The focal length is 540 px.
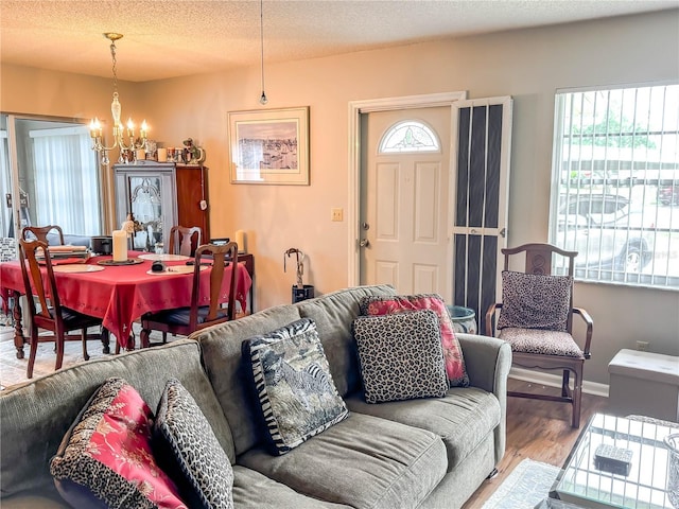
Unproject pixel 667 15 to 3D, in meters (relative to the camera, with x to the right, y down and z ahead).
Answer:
(1.94, -1.41, 3.21)

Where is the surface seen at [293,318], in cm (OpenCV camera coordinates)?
(-19, 27, 228)

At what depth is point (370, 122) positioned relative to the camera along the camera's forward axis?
4.48 meters

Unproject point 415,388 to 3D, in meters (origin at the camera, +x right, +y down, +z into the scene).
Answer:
(0.33, 0.58, 2.35)

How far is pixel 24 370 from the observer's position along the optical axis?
3.95 meters

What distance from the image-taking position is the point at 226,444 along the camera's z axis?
1834 millimetres

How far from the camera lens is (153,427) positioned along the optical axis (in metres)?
1.46

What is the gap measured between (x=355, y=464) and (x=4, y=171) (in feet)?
17.7

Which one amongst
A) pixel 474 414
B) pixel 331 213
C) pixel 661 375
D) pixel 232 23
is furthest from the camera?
pixel 331 213

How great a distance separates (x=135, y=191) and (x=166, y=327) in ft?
7.83

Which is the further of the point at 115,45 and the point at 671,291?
the point at 115,45

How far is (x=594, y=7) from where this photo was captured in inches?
125

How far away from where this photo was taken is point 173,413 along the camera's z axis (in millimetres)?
1444

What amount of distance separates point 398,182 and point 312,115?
102cm

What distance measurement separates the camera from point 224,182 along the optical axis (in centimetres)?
542

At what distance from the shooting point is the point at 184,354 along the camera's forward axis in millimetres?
1842

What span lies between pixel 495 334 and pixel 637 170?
139 cm

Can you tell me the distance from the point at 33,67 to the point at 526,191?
4.54m

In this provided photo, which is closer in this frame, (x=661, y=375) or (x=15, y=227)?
(x=661, y=375)

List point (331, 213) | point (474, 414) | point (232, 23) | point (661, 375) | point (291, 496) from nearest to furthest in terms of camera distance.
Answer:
1. point (291, 496)
2. point (474, 414)
3. point (661, 375)
4. point (232, 23)
5. point (331, 213)

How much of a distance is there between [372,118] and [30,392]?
140 inches

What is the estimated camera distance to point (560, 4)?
123 inches
